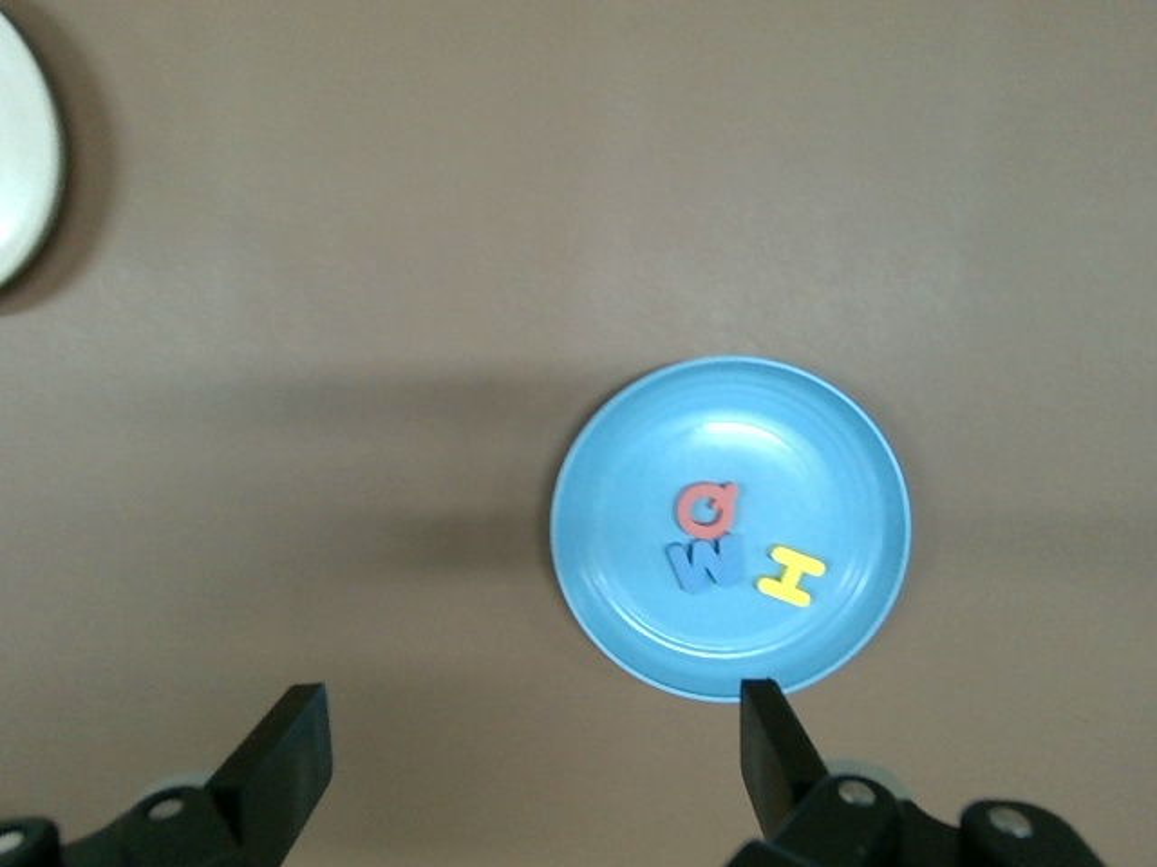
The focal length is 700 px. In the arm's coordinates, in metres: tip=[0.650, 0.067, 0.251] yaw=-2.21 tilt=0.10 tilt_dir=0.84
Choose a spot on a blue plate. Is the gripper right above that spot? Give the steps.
Blue plate: at (733, 515)
Spot straight below the gripper: (600, 494)
Gap right in the image ~ 0.076 m
Gap up in the image ~ -0.013 m
Image right, in the arm's axes = (cos(yaw), sin(yaw)) = (cos(-2.21), sin(-2.21)) = (-0.597, -0.803)
Image up, in the arm's axes = (-sin(yaw), cos(yaw)) = (0.803, -0.597)
Move = gap right * image right + gap up * image up = 0.076 * (-0.597, -0.803) + (-0.013) * (0.803, -0.597) = (-0.056, -0.053) m
New position = tip + move = (0.650, 0.067) + (-0.056, -0.053) = (0.594, 0.014) m
Length of the move = sqrt((-0.056)**2 + (-0.053)**2) = 0.077 m
Lined up (within 0.02 m)? 0.077 >= 0.02, so no
